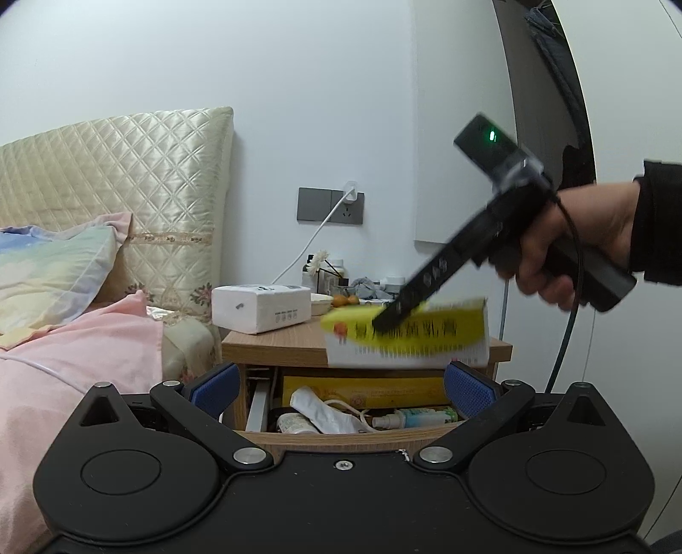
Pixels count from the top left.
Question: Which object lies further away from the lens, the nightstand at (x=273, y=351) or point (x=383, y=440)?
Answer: the nightstand at (x=273, y=351)

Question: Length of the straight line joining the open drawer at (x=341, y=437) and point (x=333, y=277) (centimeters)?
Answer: approx. 55.0 cm

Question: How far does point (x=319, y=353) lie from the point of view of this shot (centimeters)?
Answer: approx. 36.4 cm

